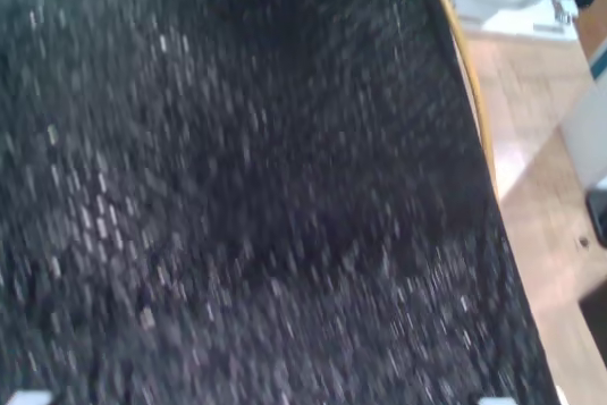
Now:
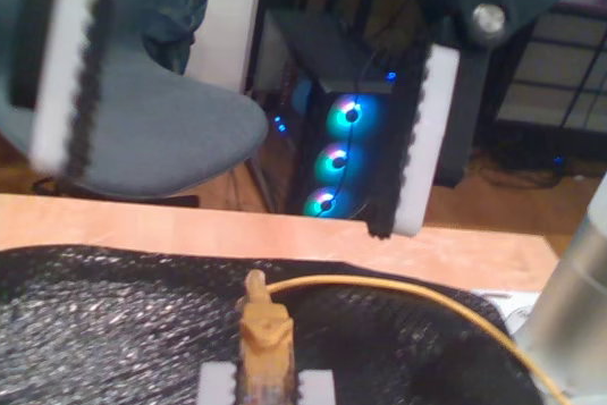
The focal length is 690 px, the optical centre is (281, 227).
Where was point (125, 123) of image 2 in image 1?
out of view
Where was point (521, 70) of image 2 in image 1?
out of view
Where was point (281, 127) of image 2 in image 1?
out of view
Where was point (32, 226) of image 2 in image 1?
out of view
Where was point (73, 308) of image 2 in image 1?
out of view
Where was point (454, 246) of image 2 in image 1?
out of view
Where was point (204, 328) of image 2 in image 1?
out of view
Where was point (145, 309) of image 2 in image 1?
out of view
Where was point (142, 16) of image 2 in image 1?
out of view
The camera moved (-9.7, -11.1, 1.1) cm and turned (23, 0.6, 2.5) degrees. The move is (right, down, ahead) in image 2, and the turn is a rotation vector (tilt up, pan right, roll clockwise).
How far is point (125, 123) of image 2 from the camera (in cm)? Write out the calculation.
Match in image 1: out of view, so can't triangulate
Estimated depth ≈ 135.4 cm
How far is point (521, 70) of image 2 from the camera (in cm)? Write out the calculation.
Match in image 1: out of view, so can't triangulate
Estimated depth ≈ 265.8 cm
